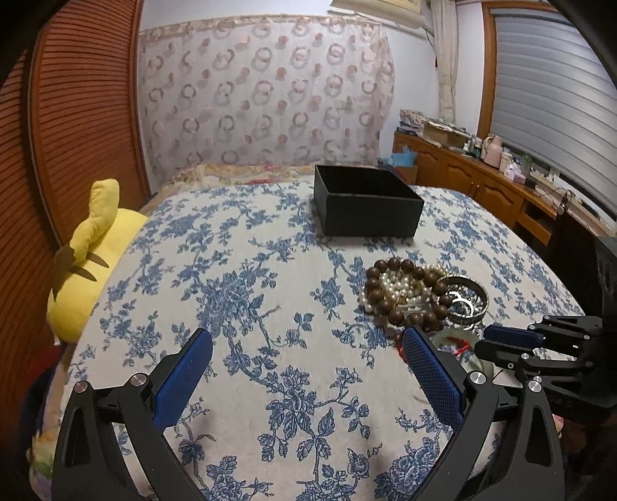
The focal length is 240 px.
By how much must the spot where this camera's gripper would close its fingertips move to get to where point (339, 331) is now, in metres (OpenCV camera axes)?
(0.026, 0.021, 0.056)

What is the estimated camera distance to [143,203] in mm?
1033

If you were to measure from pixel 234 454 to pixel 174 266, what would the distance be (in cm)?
20.4

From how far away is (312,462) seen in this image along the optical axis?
105mm

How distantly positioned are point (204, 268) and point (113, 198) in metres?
0.444

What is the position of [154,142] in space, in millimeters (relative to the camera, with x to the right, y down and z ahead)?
(-1398, -1094, 1615)

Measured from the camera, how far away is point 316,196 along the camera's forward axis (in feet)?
1.134

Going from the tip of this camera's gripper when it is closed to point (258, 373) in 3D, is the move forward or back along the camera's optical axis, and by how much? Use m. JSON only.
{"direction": "forward", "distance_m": 0.022}

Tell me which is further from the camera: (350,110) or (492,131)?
(350,110)

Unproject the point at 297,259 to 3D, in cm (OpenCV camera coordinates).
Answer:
(-1.2, -0.3, 25.6)

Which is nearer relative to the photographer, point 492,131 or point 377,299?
point 377,299

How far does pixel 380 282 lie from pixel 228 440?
0.595ft

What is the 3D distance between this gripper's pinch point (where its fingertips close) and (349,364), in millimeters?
60

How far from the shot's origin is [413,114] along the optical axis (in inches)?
71.40

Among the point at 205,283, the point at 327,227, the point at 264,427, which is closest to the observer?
the point at 264,427

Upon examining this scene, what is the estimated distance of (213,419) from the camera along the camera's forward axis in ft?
0.398

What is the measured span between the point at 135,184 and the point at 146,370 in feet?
3.959

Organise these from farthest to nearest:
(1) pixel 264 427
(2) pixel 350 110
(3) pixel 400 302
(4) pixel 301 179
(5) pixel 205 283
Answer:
(2) pixel 350 110
(4) pixel 301 179
(5) pixel 205 283
(3) pixel 400 302
(1) pixel 264 427

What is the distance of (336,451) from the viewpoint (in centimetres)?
11.1

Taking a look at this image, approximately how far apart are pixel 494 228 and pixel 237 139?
2047 millimetres

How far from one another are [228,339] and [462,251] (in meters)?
0.314

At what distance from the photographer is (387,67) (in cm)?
157.7

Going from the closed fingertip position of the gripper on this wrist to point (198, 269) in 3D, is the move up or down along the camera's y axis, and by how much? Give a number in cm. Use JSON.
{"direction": "up", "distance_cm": 2.8}

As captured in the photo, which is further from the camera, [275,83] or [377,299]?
[275,83]

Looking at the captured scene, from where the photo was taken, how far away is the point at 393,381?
151 mm

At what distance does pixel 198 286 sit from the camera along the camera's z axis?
0.217m

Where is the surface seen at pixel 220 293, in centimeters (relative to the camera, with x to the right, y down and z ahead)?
(-8.3, 3.0, 21.2)
